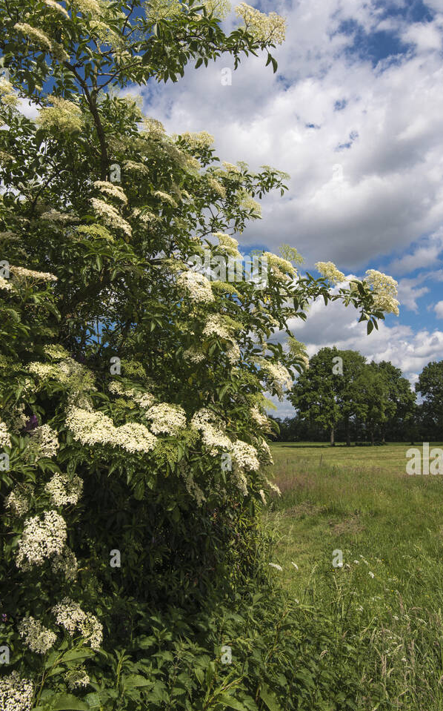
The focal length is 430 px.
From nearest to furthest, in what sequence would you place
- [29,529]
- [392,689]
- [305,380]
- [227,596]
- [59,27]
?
[29,529], [59,27], [392,689], [227,596], [305,380]

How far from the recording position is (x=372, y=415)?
236ft

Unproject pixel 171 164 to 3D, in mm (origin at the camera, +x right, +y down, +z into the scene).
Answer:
(-503, -1927, 4172)

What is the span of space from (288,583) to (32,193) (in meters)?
5.88

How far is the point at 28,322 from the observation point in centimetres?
348

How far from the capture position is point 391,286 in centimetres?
416

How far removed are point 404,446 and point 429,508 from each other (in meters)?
55.3

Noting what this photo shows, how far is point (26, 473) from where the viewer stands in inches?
110

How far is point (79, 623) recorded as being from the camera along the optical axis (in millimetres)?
3318

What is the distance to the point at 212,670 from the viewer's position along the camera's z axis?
329 cm

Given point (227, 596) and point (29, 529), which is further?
point (227, 596)

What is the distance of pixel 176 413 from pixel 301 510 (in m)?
10.1

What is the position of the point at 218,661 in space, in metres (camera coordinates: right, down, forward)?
(-0.02, 2.33, 3.67)

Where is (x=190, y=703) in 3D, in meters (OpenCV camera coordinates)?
(-0.21, 2.34, 3.27)

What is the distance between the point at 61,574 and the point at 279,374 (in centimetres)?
232

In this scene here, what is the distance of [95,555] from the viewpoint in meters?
3.84

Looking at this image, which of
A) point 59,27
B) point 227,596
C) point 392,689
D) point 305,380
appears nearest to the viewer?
point 59,27

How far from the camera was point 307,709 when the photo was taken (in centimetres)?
359

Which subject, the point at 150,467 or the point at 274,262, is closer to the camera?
the point at 150,467

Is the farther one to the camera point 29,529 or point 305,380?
point 305,380

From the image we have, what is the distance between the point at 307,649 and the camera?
13.7ft

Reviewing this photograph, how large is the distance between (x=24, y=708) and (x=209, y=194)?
5.14m

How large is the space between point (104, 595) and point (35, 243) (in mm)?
3202
